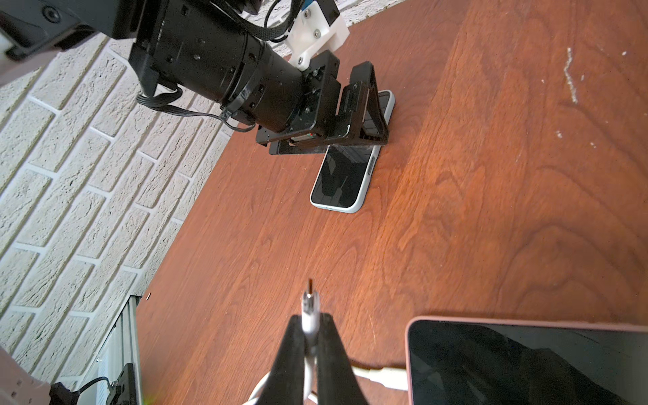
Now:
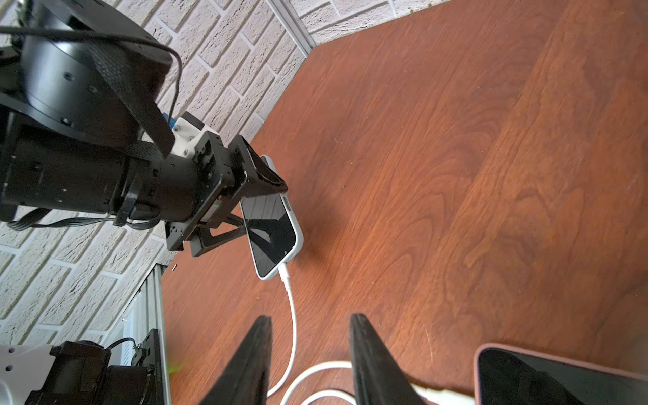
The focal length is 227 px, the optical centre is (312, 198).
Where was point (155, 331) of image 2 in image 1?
[130, 365]
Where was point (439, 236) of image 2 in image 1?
[378, 226]
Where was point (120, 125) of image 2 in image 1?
moved
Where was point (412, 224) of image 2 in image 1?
[356, 218]
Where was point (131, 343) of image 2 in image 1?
[105, 383]
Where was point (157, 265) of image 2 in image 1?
[132, 297]
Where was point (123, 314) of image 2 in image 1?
[98, 354]
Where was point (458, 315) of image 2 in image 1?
[394, 296]
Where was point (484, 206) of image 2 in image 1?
[412, 193]
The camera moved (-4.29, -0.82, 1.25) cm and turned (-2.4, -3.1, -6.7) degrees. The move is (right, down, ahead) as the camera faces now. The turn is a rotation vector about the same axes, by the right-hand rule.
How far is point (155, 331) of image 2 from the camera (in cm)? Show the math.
Match in image 1: (130, 365)
Lens distortion: small, but non-square pixels can throw off triangulation
Estimated depth ≈ 44.6 cm
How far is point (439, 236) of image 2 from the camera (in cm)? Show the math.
Match in image 1: (378, 226)
Lens distortion: small
Without the rotation = (378, 226) rotated by (2.4, 3.1, 6.7) degrees = (388, 225)
Parallax in x = 388 - 439 = -51 px
Pixels from centre = 388 - 312 = 76 px
Depth = (focal length · move right - pixels from centre · move ahead) / parallax = (227 · (-4.29) - 76 · 1.25) / (-51) = (-973.83 - 95) / (-51) = -1068.83 / (-51) = 21.0 cm
